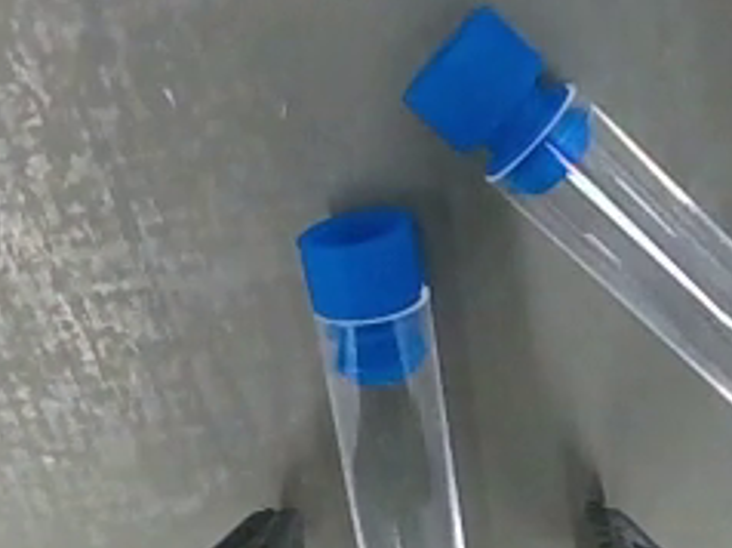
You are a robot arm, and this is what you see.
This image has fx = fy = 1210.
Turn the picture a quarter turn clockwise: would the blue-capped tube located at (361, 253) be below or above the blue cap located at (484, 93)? Above
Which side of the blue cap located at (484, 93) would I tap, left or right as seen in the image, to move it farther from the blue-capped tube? Left
